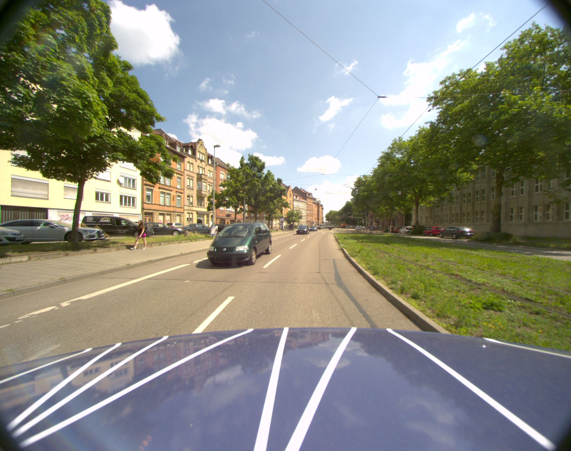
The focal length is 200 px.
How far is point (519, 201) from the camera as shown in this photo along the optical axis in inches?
1055

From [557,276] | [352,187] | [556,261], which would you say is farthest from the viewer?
[352,187]

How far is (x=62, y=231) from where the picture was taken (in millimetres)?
11414

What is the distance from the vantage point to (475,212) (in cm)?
3488

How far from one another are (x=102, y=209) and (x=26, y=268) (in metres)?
23.5

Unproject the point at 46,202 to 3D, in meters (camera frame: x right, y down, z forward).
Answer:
(-23.88, -2.48, 19.92)

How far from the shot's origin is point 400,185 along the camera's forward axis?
32309mm

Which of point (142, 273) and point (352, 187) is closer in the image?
point (142, 273)

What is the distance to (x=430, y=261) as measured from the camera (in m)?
8.23

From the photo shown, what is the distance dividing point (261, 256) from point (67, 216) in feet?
82.4

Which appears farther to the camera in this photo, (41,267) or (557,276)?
(41,267)

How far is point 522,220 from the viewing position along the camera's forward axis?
86.6 feet

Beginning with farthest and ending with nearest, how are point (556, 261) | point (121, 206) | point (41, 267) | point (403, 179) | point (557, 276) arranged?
point (403, 179) > point (121, 206) > point (556, 261) > point (41, 267) > point (557, 276)

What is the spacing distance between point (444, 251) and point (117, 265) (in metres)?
15.8

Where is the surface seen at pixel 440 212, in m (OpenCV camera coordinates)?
(35.02, -3.45, 45.51)

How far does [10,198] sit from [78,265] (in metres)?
19.7

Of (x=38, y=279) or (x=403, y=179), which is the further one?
(x=403, y=179)

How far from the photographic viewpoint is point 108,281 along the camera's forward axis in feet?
20.4

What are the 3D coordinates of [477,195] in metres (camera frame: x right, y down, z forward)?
(33.01, -5.66, 34.63)

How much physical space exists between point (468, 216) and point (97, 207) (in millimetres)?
57541

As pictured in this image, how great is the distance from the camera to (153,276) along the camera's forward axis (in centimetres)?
680

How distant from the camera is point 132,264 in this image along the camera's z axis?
26.8 feet

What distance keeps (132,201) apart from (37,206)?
32.7ft
